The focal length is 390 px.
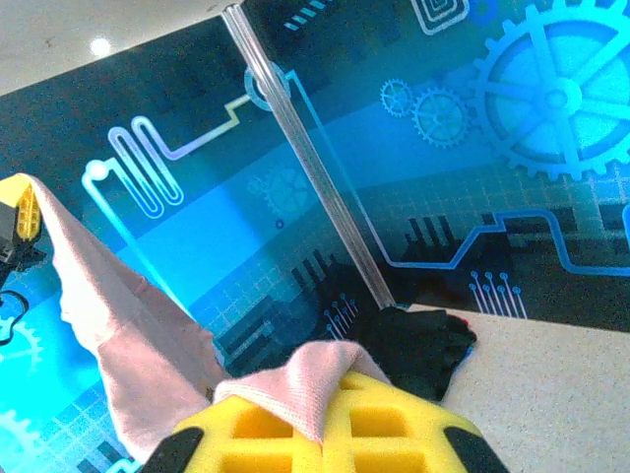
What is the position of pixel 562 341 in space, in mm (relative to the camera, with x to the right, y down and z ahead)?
(517, 212, 802)

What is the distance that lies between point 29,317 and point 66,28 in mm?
495

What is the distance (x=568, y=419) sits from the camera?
66.4 centimetres

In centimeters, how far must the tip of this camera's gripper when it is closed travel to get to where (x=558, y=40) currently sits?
66.7

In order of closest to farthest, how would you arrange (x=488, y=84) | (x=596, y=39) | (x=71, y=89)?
(x=596, y=39)
(x=488, y=84)
(x=71, y=89)

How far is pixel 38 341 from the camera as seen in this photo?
0.694 meters

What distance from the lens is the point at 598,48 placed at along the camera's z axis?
0.532 meters

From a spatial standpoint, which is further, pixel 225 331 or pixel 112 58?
pixel 225 331

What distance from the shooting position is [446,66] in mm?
688

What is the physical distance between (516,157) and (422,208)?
261mm

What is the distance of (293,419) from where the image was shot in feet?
0.215

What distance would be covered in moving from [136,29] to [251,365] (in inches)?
30.56

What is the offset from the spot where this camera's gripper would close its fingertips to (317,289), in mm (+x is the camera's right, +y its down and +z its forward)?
(1, 104, 1004)

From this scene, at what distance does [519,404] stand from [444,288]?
1.181 ft

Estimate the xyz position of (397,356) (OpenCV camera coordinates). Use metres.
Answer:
(0.186, 0.267, 0.888)

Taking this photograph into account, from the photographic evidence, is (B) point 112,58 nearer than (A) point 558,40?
No

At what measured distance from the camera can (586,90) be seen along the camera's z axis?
569 mm

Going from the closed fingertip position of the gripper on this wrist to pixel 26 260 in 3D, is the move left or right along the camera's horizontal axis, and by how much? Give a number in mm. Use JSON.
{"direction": "left", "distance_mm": 314}

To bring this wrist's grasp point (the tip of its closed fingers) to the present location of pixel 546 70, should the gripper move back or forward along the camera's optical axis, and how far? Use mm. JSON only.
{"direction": "forward", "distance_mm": 494}

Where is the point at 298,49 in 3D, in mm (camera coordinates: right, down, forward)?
(-41, -440, 885)

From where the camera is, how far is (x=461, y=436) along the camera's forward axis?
2.35 inches

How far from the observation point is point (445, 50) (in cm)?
67.3

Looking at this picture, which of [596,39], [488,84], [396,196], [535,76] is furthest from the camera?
[396,196]

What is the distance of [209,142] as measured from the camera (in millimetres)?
910

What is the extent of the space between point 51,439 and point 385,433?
0.871 m

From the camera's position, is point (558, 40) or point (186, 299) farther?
point (186, 299)

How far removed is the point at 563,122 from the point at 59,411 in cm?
101.7
